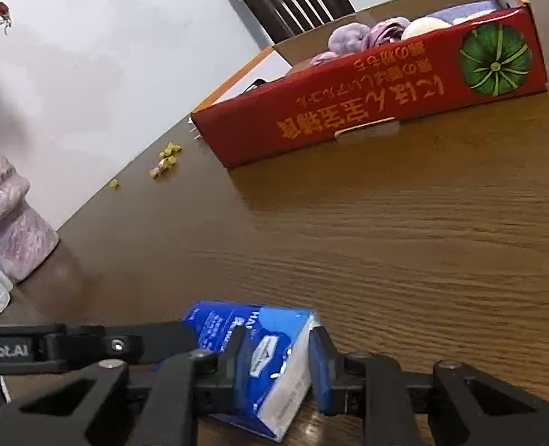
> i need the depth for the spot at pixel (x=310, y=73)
32.5 cm.
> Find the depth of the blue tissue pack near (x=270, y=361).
13.9 cm.
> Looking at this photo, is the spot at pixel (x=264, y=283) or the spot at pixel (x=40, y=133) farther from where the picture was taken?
The spot at pixel (x=40, y=133).
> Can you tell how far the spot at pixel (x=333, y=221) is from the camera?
26.4 cm.
